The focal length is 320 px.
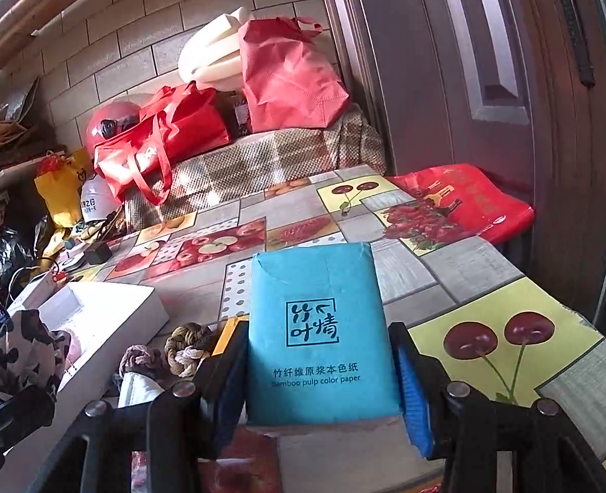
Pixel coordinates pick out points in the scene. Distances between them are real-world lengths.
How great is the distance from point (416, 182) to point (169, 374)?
69.9 cm

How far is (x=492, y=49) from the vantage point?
0.458 meters

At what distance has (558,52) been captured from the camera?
0.654 ft

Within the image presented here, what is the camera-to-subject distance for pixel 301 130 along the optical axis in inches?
29.09

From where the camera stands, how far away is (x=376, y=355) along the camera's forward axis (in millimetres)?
96

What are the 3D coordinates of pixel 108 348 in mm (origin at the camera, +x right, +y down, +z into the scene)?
(-187, 96, 249)

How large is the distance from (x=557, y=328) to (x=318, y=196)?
0.467 meters

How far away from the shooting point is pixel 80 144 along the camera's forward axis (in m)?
1.035

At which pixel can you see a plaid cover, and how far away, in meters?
[264,161], 0.788 meters

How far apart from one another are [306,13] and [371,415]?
4.034 feet

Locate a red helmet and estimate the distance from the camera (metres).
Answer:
(113, 125), 0.826 metres

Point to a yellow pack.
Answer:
(225, 341)

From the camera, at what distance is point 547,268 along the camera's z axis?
0.329m

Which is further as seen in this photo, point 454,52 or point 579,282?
point 454,52

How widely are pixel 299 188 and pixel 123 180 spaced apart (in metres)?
0.516

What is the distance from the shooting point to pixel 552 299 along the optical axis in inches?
7.63

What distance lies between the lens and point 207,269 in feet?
1.416

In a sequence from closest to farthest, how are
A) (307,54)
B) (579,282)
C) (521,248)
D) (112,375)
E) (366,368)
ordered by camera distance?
(366,368)
(112,375)
(579,282)
(521,248)
(307,54)

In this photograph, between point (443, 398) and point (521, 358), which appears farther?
point (521, 358)

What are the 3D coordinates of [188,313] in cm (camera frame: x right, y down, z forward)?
(-13.2, 7.6, 34.2)

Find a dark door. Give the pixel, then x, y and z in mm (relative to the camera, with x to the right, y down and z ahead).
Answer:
(504, 79), at (389, -328, 460)

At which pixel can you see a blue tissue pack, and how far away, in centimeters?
(318, 330), 10.4 centimeters
